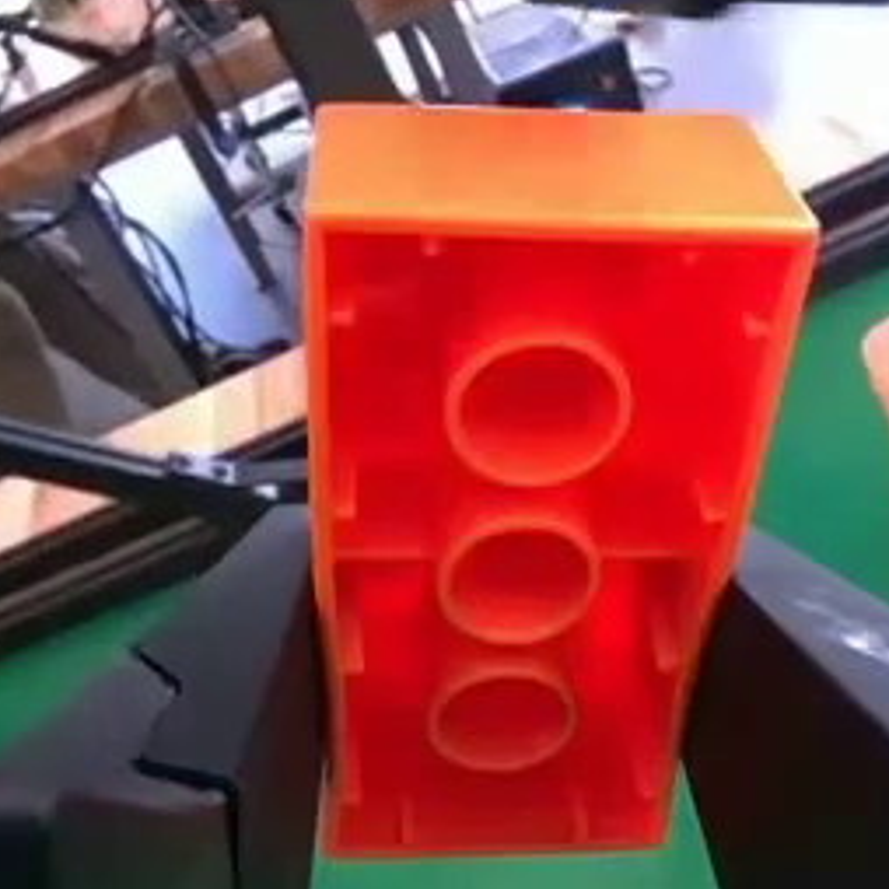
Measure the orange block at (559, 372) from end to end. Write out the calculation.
Actual span ≈ 6.1 cm
Edge pixels: (559, 113), (559, 848)
Apparent span = 848 − 113 = 735 px
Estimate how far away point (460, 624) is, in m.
0.085
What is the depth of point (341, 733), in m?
0.092
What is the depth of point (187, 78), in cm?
161.3
